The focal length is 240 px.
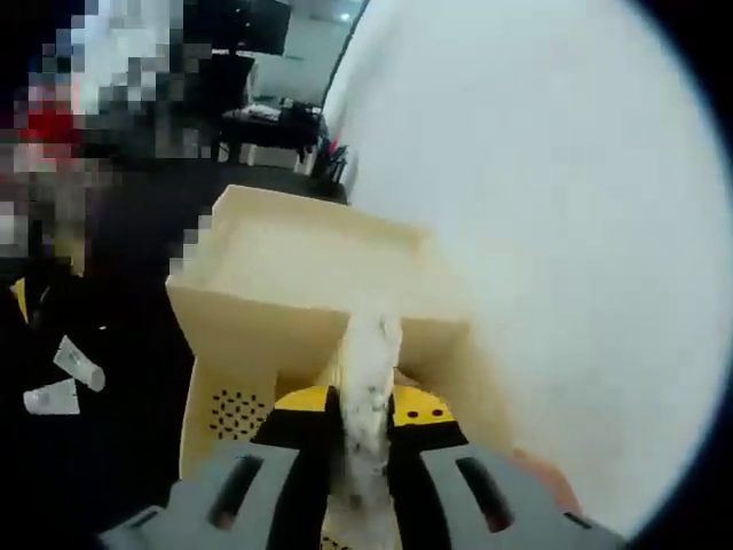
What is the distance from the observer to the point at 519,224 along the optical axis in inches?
6.82

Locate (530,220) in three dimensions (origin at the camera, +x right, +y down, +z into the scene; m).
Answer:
(0.137, -0.044, 0.162)

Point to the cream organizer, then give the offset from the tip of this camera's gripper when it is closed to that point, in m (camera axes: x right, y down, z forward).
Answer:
[298, 298], offset (-0.048, -0.042, 0.006)

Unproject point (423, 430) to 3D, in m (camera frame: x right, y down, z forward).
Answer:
(0.021, 0.054, 0.070)

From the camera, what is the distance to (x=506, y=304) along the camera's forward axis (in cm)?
17.8

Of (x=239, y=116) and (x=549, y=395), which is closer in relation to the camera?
(x=549, y=395)

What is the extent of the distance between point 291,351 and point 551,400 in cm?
19.1

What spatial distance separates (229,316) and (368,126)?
0.64 m

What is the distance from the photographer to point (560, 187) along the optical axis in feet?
0.44

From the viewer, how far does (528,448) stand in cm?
11.6

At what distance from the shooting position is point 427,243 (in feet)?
0.85

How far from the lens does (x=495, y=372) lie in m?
0.17

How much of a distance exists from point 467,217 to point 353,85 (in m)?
1.08

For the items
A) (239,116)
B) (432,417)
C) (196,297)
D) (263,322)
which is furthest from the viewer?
(239,116)

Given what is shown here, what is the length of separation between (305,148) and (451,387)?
133.3 centimetres

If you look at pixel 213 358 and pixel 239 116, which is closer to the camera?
pixel 213 358

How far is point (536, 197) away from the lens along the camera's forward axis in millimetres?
156

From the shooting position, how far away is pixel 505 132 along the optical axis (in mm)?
183
